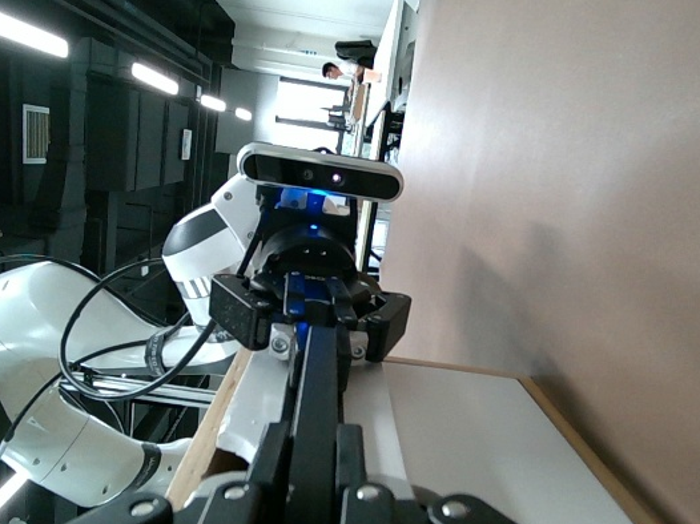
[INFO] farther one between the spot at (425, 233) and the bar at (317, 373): The spot at (425, 233)
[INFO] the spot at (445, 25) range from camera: 972 mm
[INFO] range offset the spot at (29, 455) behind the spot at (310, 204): 269 mm
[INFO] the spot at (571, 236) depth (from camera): 346 mm
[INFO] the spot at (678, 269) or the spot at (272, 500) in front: The spot at (272, 500)
